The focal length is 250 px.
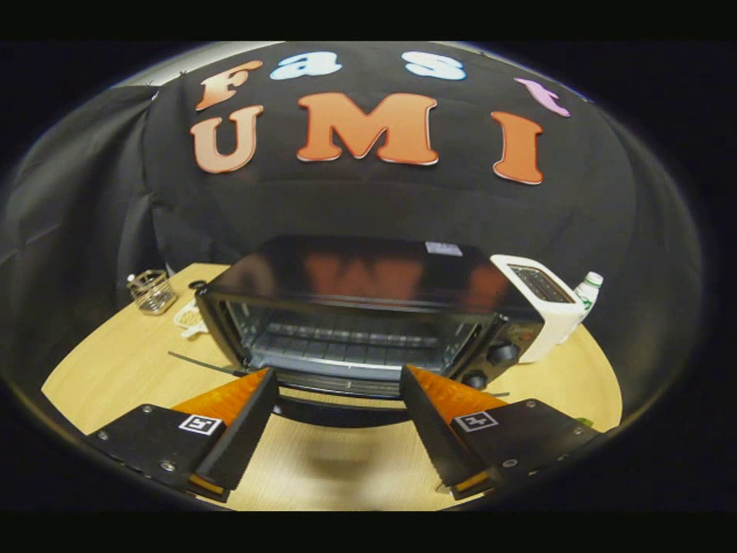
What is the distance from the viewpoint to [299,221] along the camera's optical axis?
2.126ft

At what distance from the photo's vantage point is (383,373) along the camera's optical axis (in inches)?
12.90

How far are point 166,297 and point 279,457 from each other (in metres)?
0.576

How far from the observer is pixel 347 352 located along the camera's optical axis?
361 mm

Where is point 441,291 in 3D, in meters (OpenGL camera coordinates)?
(0.079, -0.018, -0.266)

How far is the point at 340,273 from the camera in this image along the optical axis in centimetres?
29.6

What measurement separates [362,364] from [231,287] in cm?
21.6

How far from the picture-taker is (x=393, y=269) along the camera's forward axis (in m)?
0.314

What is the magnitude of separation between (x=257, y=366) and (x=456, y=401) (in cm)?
31.7

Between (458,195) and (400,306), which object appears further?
(458,195)

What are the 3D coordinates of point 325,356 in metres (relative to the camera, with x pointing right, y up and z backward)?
(-0.061, -0.137, -0.352)

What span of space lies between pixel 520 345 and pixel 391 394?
0.180 m

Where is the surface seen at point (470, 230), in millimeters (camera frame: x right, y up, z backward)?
(259, 133, -591)

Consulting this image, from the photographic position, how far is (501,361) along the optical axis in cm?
22.8

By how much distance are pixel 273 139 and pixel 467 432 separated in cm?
69.1

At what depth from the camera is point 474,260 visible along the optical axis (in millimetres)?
364

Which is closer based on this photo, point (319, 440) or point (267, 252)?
point (319, 440)

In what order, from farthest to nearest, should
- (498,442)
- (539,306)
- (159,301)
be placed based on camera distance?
(159,301) → (539,306) → (498,442)

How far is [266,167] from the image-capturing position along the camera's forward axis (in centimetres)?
56.1

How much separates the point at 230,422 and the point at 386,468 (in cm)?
24.1

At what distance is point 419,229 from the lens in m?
0.608

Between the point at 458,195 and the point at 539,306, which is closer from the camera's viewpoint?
the point at 539,306

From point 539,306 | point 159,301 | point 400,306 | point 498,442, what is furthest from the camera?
point 159,301
